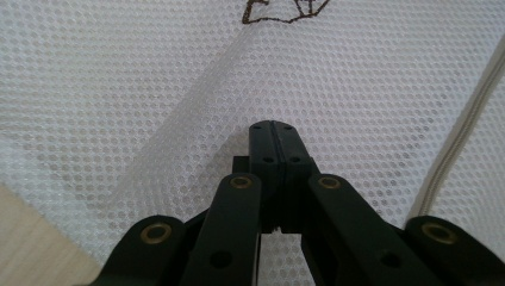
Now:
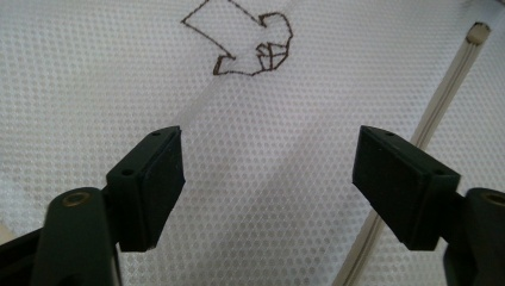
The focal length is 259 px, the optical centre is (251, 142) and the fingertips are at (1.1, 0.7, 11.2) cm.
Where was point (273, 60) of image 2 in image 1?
[312, 4]
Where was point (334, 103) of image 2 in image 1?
[383, 56]
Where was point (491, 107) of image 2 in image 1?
out of view
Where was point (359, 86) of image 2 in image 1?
[411, 36]
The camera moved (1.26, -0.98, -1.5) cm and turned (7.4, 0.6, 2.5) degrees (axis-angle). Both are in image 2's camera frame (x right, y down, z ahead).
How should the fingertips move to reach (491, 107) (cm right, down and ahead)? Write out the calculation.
Match in image 1: out of view, so can't triangulate
Depth ≈ 16.7 cm
Right of the camera ≈ 15.7 cm
Down from the camera ≈ -2.3 cm
From the fingertips = (right, down, depth) - fingertips = (15.7, -2.3, 16.7) - (1.1, 0.7, 11.2) = (14.6, -3.0, 5.5) cm
Would the fingertips close on that exact spot? no
